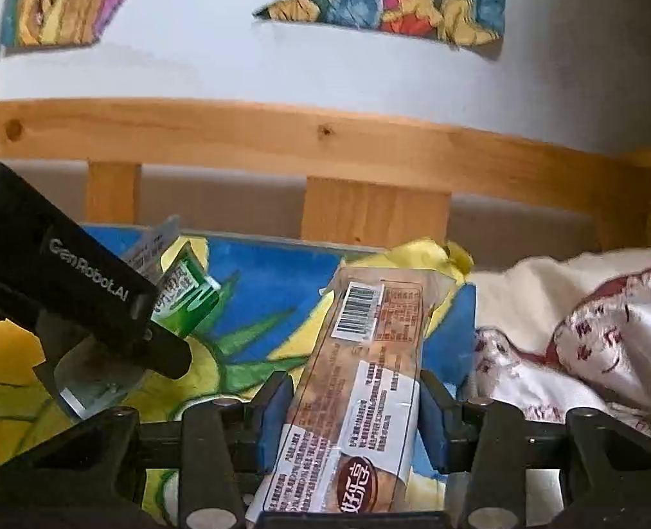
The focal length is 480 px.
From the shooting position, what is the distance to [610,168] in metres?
0.38

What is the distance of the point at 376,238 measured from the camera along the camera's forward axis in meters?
0.39

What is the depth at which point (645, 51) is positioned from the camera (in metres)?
0.40

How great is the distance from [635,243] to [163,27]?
1.625 feet

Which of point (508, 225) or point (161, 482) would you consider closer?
point (161, 482)

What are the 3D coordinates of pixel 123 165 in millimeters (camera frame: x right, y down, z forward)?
(-167, -81, 368)

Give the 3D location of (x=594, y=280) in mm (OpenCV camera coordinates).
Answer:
(159, 9, 255)

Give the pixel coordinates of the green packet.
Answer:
[183,288]

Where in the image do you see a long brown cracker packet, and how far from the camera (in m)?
(361,376), 0.130 m

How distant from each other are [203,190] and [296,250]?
111mm

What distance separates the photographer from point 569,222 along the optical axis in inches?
15.62

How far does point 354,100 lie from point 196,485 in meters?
0.41

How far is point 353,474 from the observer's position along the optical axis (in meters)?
0.10

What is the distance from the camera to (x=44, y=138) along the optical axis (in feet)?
1.17

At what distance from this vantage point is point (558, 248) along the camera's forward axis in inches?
15.93

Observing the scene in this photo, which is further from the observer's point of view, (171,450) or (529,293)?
(529,293)

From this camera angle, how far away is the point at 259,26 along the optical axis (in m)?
0.41

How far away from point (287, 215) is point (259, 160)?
5.3 centimetres

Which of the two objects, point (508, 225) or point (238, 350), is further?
point (508, 225)
